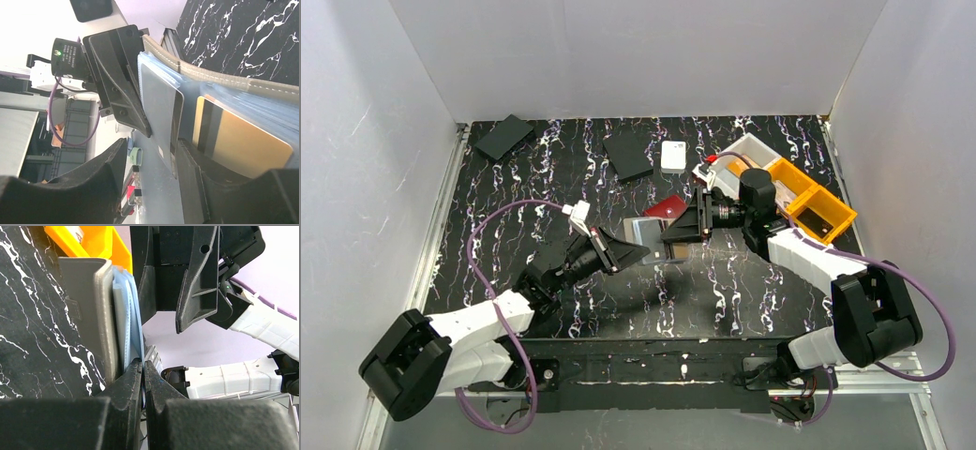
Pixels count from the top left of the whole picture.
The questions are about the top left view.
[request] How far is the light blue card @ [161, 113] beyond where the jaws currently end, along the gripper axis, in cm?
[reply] 1.8
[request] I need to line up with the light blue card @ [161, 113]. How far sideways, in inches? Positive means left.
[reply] -0.6
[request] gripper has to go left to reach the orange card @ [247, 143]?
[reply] Nope
